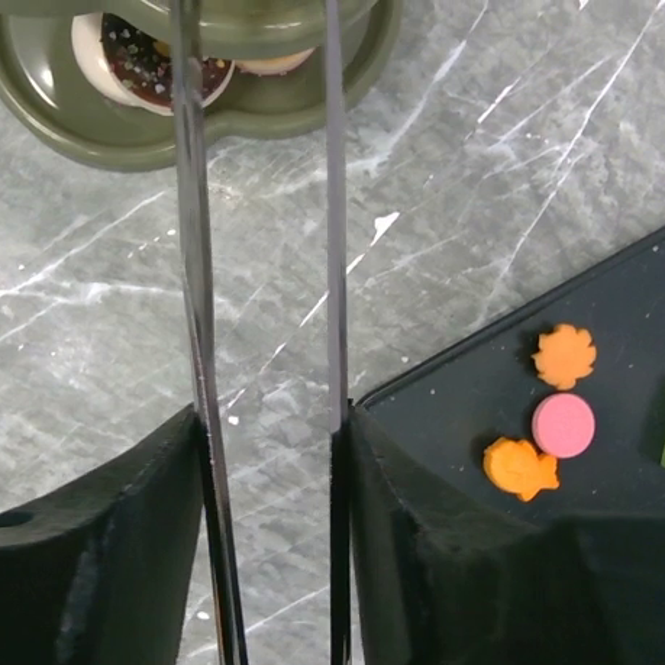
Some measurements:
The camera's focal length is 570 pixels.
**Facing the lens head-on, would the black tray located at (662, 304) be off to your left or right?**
Left

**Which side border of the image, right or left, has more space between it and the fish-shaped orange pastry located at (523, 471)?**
Left

